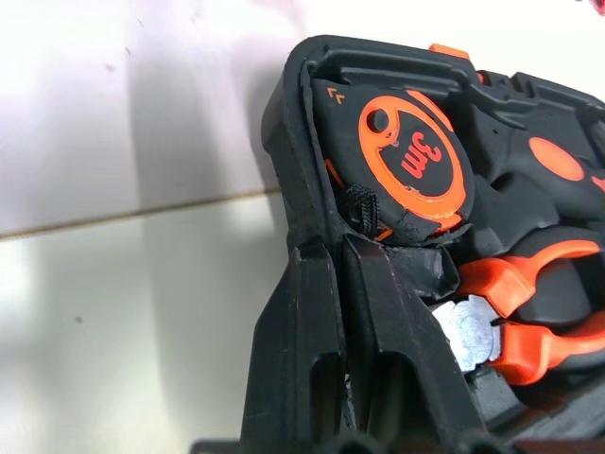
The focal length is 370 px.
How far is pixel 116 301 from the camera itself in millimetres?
105

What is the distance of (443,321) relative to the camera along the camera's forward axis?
10.6 cm

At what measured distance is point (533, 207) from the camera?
13.6cm

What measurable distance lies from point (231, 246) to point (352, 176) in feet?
0.153

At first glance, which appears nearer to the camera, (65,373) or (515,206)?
(65,373)

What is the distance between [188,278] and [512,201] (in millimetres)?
115

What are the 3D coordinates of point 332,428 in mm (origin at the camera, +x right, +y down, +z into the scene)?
(5, 36, 66)

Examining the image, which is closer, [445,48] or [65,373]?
[65,373]

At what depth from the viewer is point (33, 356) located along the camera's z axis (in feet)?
0.309

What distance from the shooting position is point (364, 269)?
0.243 ft

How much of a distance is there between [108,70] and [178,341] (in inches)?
3.70

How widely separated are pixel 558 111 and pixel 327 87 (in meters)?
0.130

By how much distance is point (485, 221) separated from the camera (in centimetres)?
12.4

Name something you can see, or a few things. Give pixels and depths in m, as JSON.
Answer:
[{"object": "orange latch", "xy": [450, 51], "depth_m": 0.163}, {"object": "tape measure", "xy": [402, 156], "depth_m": 0.113}]

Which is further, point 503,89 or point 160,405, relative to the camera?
point 503,89

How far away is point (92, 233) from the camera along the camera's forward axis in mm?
109

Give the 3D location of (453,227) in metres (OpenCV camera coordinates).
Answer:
(0.047, 0.000, 0.115)

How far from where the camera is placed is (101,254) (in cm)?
10.8
